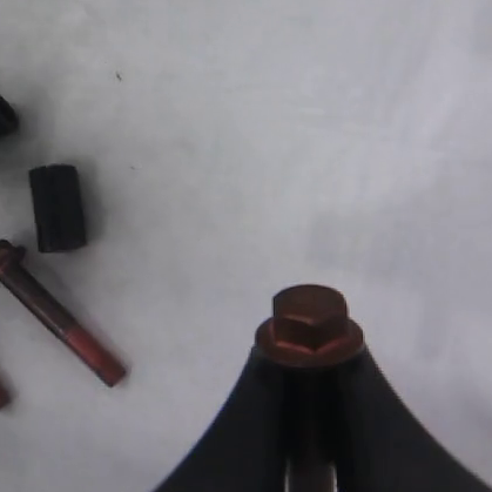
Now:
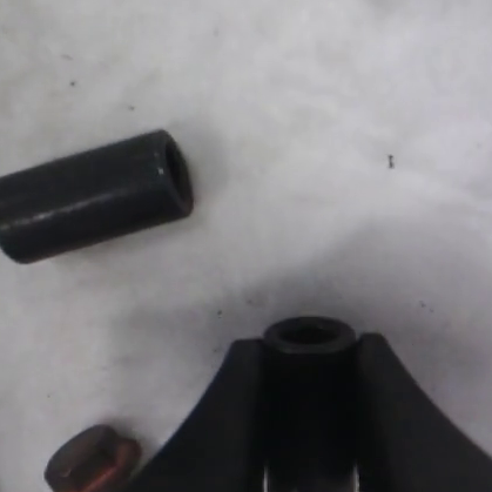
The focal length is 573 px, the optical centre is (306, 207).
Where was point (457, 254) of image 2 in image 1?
[188, 172]
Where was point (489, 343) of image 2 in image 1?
[215, 212]
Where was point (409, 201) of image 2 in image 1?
[159, 153]
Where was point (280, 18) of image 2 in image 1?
[81, 89]
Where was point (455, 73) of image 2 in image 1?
[163, 94]
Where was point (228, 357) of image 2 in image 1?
on the gripper
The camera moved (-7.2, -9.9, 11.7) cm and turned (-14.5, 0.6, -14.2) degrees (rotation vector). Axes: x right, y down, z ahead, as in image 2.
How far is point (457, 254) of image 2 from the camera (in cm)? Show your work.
Same point in image 1: (188, 172)
Lens distortion: small
Corrected for the turn = (188, 172) rotated by (14.5, -0.6, 14.2) degrees = (207, -9)
Parallax in y = -9 - 254 = -263 px
Pixels from centre = -9 - 207 = -216 px
Depth = (focal length · move down - pixels from centre · move ahead) / parallax = (573 · (-9.9) - (-216) · 11.7) / (-263) = (-5672.7 - (-2527.2)) / (-263) = -3145.5 / (-263) = 12.0 cm
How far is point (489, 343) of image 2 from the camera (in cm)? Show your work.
Same point in image 1: (215, 212)
Lens distortion: small
Corrected for the turn = (215, 212) rotated by (14.5, -0.6, 14.2) degrees = (226, 41)
Parallax in y = 41 - 343 = -302 px
Pixels from centre = 41 - 207 = -166 px
Depth = (focal length · move down - pixels from centre · move ahead) / parallax = (573 · (-9.9) - (-166) · 11.7) / (-302) = (-5672.7 - (-1942.2)) / (-302) = -3730.5 / (-302) = 12.4 cm
